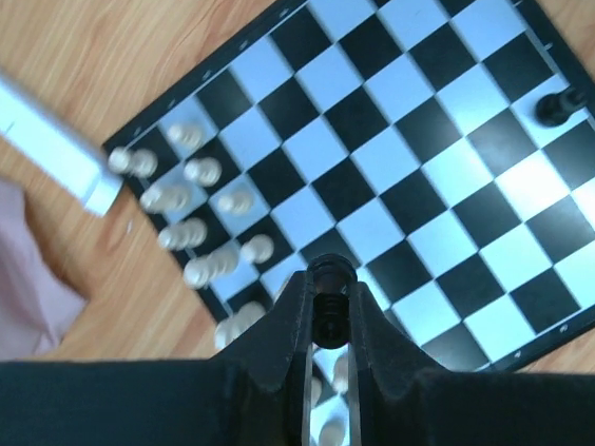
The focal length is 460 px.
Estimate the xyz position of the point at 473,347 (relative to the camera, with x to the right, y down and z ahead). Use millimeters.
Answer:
(111, 79, 278)

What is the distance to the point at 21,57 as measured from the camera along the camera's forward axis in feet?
1.192

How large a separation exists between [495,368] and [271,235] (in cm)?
16.6

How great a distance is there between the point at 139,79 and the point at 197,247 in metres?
0.131

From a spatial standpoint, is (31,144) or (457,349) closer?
(457,349)

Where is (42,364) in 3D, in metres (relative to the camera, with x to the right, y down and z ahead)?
(-0.019, 0.011, 0.035)

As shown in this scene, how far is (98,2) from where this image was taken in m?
0.344

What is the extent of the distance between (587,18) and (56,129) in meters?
0.362

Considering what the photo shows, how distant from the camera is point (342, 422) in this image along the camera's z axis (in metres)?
0.306

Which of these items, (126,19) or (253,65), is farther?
(126,19)

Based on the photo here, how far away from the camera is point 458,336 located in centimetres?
28.0

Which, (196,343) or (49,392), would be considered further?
(196,343)

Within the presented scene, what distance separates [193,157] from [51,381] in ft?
0.955

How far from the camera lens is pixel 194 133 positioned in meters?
0.309

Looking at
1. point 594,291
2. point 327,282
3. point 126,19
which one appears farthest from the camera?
point 126,19

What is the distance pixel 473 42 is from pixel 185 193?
20.5cm

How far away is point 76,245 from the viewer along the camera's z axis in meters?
0.363

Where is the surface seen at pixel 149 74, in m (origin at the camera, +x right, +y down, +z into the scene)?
(-0.106, -0.107, 0.338)

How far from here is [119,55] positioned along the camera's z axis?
0.343 m

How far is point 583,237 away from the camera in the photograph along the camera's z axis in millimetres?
256

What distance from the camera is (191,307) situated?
34.3 cm

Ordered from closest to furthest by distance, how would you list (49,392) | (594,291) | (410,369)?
1. (49,392)
2. (410,369)
3. (594,291)

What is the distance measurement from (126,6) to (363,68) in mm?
184
